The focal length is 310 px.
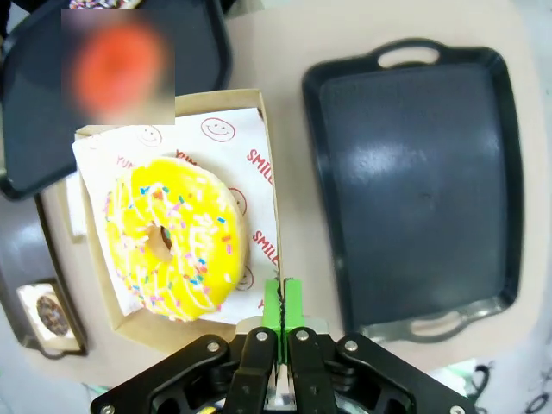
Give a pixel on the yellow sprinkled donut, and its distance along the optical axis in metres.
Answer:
[175,245], 0.145 metres

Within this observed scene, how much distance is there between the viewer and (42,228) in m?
0.452

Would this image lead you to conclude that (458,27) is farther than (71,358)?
No

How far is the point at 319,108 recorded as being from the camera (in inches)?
14.62

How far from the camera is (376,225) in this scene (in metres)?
0.397

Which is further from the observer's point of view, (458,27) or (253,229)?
(458,27)

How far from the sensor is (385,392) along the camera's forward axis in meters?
0.079

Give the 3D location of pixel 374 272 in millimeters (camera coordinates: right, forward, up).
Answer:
(135, 412, -81)

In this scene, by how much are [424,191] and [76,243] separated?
0.561m

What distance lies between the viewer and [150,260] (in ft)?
0.510

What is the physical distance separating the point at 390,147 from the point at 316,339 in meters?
0.329

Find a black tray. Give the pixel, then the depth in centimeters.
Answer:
[423, 181], 37.7 centimeters

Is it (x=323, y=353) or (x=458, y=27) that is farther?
(x=458, y=27)

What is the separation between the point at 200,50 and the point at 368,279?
1.264 feet

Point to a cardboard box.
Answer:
(263, 155)

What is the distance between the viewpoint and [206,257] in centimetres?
14.1

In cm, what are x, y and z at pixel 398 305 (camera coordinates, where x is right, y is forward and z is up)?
(17.9, 42.1, -13.5)

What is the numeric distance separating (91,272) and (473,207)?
618 mm

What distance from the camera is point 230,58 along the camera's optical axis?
361mm

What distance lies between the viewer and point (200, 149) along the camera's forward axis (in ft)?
0.454
